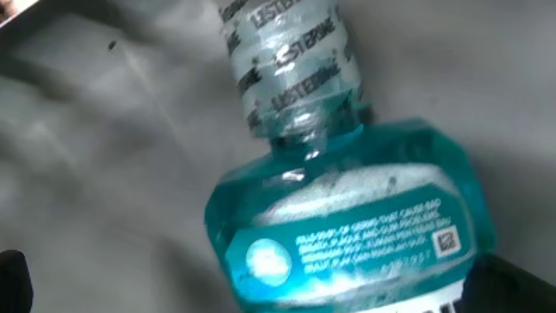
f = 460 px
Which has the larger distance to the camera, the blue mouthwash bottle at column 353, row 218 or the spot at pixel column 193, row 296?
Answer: The spot at pixel column 193, row 296
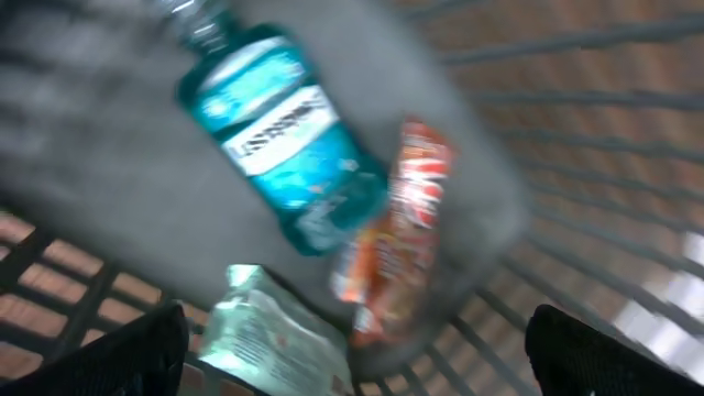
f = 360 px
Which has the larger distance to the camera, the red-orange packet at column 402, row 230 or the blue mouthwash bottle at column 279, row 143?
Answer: The red-orange packet
